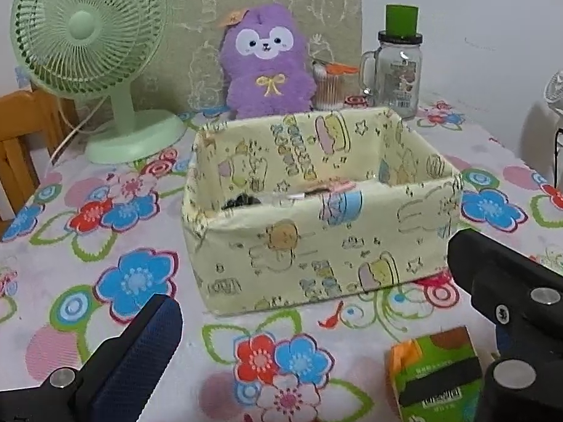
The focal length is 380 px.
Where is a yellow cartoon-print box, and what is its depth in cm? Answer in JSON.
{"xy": [321, 240], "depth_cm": 25.1}
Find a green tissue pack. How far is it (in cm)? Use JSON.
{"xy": [435, 384], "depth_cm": 20.3}
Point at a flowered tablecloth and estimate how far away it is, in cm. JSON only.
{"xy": [111, 288], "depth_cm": 29.1}
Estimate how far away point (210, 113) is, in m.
0.647
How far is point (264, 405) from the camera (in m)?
0.215
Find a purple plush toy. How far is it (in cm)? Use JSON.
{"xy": [265, 63], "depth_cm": 54.7}
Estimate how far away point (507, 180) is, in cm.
46.0
